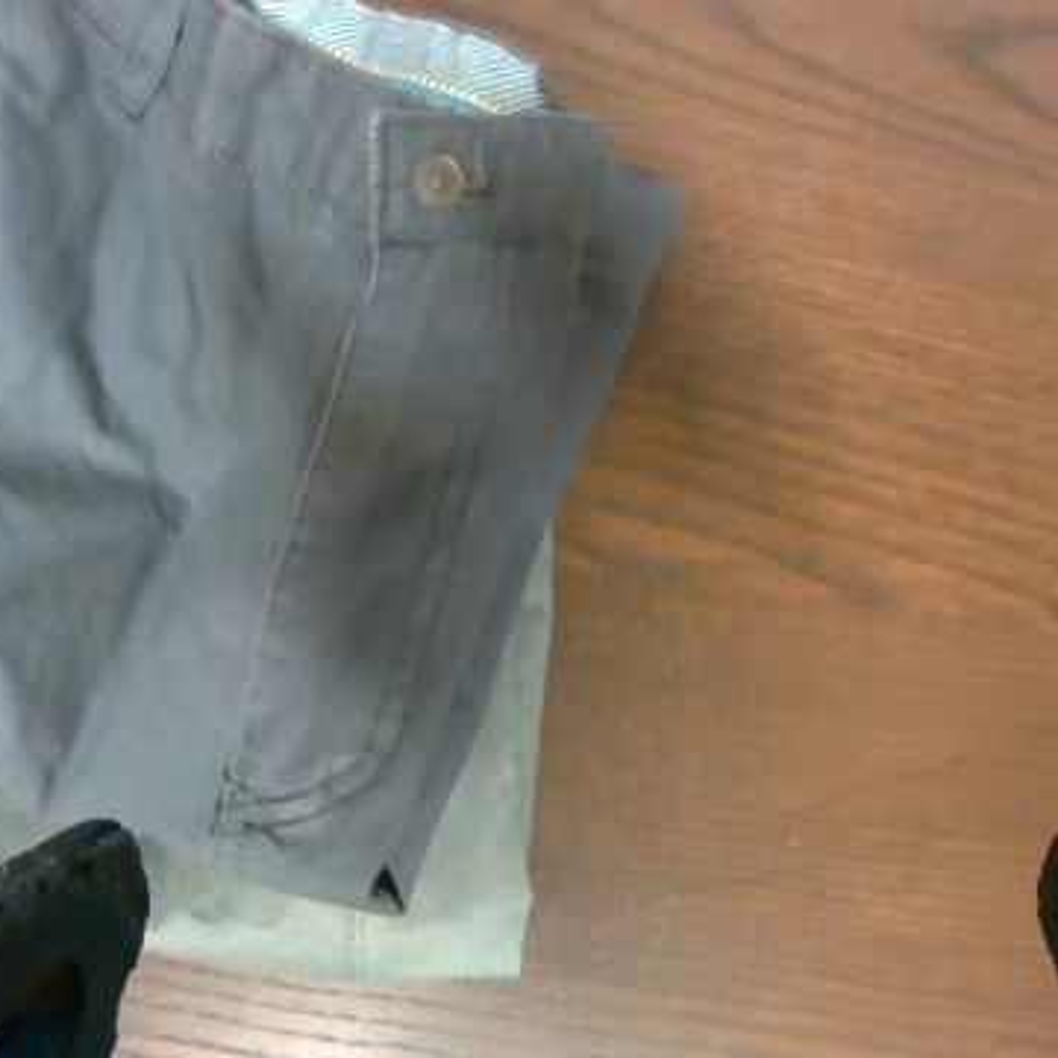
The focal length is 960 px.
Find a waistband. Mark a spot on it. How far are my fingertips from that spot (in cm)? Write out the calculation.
Where the fingertips would meet: at (588, 869), depth: about 9.5 cm
Waistband: at (333, 130), depth: about 26.5 cm
Forward = object depth - fingertip depth = 26.5 - 9.5 = 17.0 cm
Right of the fingertips: about -7.3 cm
Down from the fingertips: about -14.5 cm
Total distance = sqrt(forward^2 + right^2 + down^2) = sqrt(17.0^2 + (-7.3)^2 + (-14.5)^2) = 23.5 cm
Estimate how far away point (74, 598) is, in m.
0.259
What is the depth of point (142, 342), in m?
0.280
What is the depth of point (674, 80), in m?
0.381
